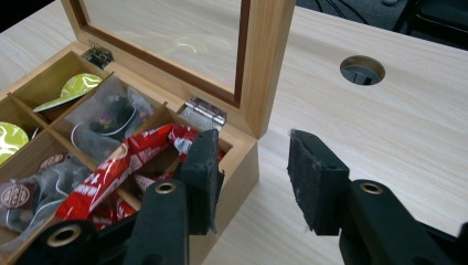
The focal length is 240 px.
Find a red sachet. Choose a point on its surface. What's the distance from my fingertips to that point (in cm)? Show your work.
Where the fingertips would meet: at (252, 146), depth ≈ 11.2 cm
Red sachet: at (138, 149), depth ≈ 17.0 cm
Ahead = object depth - fingertip depth = 17.0 - 11.2 = 5.8 cm
Right of the fingertips ≈ -7.6 cm
Down from the fingertips ≈ 0.6 cm
Distance = sqrt(ahead^2 + right^2 + down^2) = sqrt(5.8^2 + (-7.6)^2 + 0.6^2) = 9.6 cm
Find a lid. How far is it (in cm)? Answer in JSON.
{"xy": [210, 41], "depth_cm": 34.2}
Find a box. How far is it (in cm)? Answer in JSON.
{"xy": [212, 82], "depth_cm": 17.4}
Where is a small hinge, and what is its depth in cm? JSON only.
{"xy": [205, 115], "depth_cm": 18.1}
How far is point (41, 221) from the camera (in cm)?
16.3
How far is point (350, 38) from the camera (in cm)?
31.5
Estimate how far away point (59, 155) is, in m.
0.18
